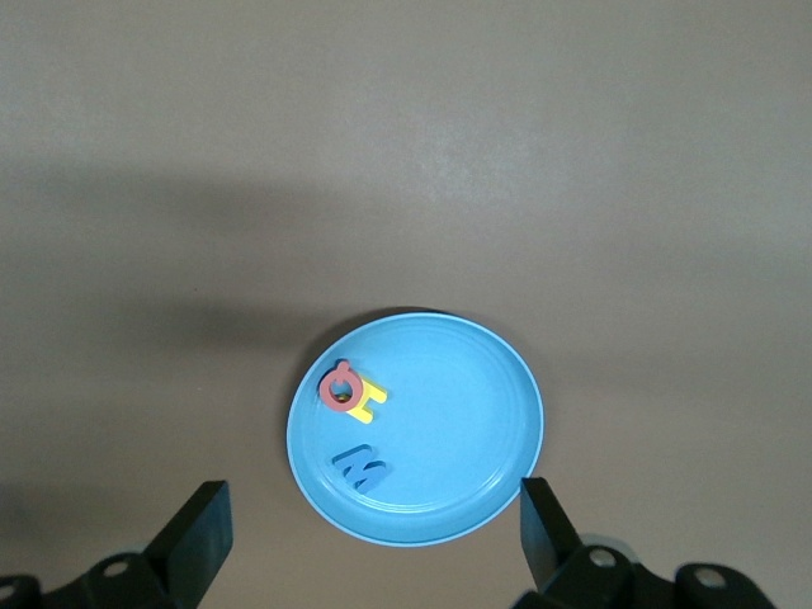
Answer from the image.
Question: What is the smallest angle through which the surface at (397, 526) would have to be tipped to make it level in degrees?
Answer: 40 deg

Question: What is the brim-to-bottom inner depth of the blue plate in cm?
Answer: 1.9 cm

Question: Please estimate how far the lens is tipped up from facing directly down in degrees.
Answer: 15 deg

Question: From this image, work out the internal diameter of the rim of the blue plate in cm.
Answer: 18.8 cm

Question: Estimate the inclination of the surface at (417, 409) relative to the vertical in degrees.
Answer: 89 deg

